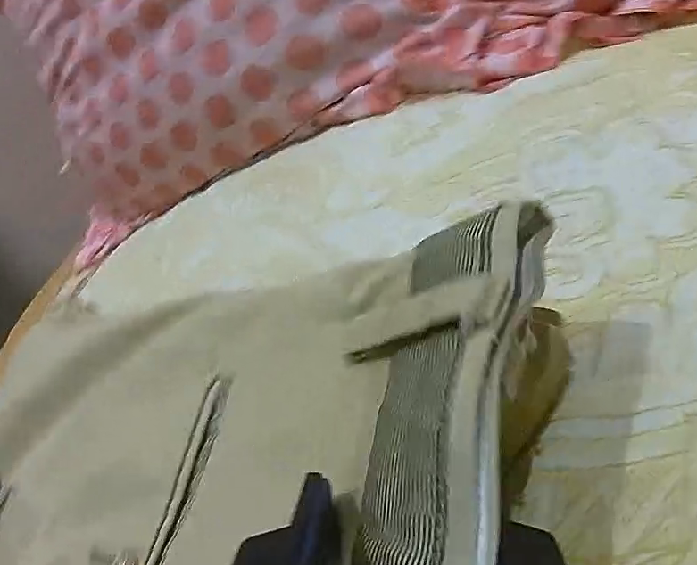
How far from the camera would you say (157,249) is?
0.424 m

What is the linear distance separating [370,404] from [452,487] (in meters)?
0.036

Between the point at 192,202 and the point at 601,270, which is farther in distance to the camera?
the point at 192,202

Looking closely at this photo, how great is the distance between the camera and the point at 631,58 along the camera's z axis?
0.233 meters

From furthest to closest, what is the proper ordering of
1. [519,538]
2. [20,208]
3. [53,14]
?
[20,208], [53,14], [519,538]

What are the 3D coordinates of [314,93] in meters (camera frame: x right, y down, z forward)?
(-0.026, -0.136, 0.377)

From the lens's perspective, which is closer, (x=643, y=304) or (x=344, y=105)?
(x=643, y=304)

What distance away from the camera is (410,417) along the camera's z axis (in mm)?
116

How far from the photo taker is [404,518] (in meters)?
0.098

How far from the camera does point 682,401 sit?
0.344 ft

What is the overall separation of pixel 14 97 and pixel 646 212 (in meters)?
0.794

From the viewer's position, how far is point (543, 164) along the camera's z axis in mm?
205

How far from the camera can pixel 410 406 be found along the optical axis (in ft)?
0.386

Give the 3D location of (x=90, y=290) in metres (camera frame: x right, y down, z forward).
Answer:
(-0.240, 0.001, 0.473)

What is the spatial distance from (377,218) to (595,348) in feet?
0.442

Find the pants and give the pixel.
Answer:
(131, 397)

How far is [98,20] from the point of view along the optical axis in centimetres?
41.6

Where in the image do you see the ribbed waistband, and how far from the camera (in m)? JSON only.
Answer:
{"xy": [417, 450], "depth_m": 0.108}

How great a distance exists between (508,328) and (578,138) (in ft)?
0.428
